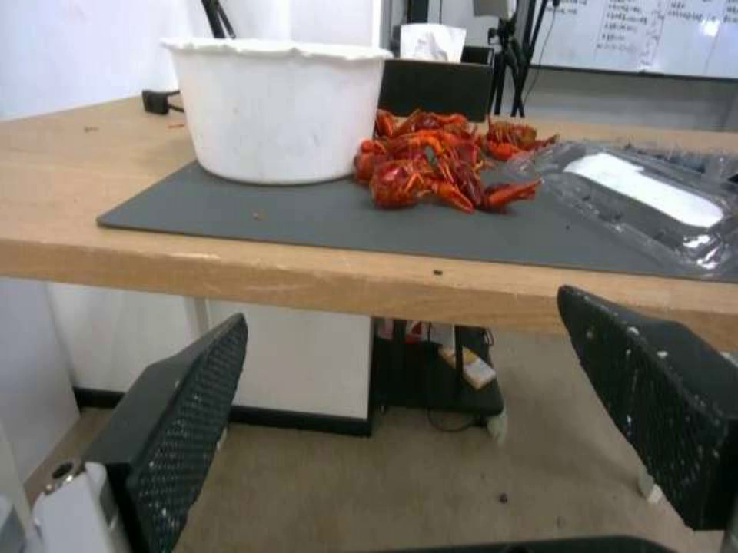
Roughly how far is the spot at (265, 120) from the lid seen at (638, 188) in the actual scene in cm?
Around 32.0 cm
Am I right that the spot at (389, 70) is closer to the camera than the spot at (398, 183), or not?
No
i need the depth for the lid seen at (638, 188)
Give it in cm.
Around 31.0 cm
Which one's nearer, the spot at (133, 448) or the spot at (160, 259)?
The spot at (133, 448)
The spot at (265, 120) is less than 60 cm from camera, true?
Yes
the depth at the spot at (167, 508) in cm?
Around 7.3 cm
In this photo, does the spot at (418, 155) lie less than 60 cm from the point the shot was taken from?
Yes
Measure the spot at (398, 183) to the spot at (160, 259), straight line. Give it in cm.
Around 18.0 cm
